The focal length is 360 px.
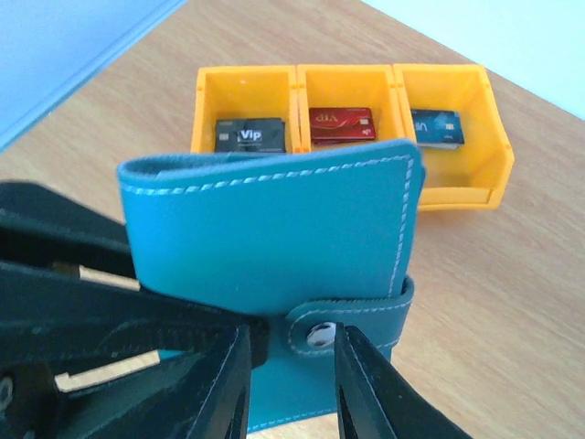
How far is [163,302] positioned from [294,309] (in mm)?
34

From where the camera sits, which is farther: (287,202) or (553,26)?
(553,26)

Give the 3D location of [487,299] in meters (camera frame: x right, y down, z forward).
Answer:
(0.234, 0.098, 0.422)

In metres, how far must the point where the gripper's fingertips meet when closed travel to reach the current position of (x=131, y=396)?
0.048

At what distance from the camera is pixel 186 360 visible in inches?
4.02

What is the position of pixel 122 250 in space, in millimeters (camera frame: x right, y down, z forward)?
(-48, 9, 101)

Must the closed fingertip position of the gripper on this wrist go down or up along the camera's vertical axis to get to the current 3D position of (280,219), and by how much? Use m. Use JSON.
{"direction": "up", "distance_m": 0.033}

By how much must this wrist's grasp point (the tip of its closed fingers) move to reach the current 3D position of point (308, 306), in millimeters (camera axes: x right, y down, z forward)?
(4, -10, 2)

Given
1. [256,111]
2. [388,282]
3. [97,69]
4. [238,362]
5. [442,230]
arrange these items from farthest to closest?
[97,69]
[256,111]
[442,230]
[388,282]
[238,362]

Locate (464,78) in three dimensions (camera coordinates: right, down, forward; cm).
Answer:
(22.4, -17.8, 45.7)

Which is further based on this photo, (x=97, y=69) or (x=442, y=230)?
(x=97, y=69)

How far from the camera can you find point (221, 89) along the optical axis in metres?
0.449

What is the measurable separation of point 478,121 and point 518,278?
0.659ft

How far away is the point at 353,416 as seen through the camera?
0.076 meters

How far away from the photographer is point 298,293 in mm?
96

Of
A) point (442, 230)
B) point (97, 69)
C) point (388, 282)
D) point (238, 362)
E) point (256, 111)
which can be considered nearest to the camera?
point (238, 362)

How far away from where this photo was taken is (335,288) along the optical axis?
0.098m

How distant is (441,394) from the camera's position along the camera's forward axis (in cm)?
38.4

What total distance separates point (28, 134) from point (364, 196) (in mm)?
553

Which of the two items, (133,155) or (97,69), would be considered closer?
(133,155)

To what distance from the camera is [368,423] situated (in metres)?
0.061

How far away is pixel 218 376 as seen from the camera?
0.065 meters

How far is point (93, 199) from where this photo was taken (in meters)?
0.451

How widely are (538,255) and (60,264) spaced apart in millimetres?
509

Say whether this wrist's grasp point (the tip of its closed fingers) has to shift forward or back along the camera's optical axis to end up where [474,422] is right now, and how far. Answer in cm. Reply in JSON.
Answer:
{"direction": "forward", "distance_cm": 28.0}

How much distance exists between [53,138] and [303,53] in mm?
375

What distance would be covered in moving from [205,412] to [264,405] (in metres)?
0.070
